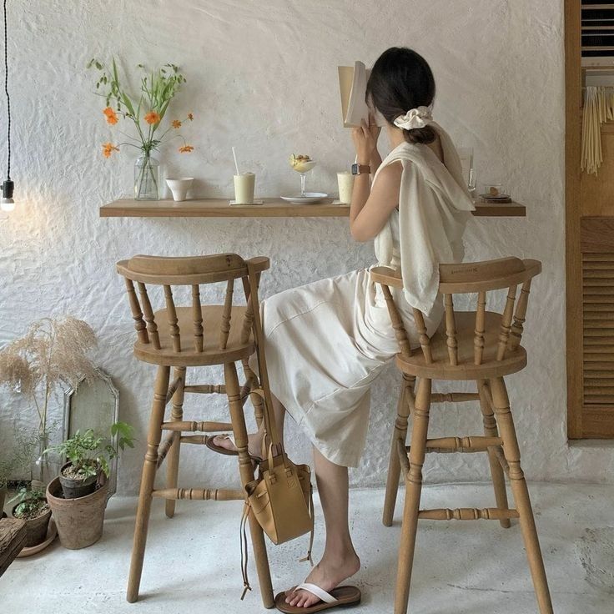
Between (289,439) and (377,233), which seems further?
(289,439)

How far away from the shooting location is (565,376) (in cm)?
280

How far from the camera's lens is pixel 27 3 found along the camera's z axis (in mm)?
2574

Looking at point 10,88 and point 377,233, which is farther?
point 10,88

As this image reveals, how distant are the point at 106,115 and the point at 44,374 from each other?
90 centimetres

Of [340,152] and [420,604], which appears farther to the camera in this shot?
[340,152]

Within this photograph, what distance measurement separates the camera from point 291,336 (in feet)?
7.18

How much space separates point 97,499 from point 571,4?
7.83 ft

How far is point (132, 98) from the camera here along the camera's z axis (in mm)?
2609

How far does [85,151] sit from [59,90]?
0.74ft

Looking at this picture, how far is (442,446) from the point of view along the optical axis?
211 centimetres

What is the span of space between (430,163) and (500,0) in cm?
93

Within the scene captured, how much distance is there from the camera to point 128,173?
266 centimetres

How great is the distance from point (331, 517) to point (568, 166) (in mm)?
1530

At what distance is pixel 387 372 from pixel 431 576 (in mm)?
759

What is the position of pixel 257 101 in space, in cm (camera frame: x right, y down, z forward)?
(-18, -73, 263)

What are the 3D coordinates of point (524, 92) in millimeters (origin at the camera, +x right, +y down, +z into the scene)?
(773, -764, 2629)

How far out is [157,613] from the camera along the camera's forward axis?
6.96 ft

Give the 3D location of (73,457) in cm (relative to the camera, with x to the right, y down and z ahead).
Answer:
(-78, 50, 246)

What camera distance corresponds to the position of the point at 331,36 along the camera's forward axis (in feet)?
8.51

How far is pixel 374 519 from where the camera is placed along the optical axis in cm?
263
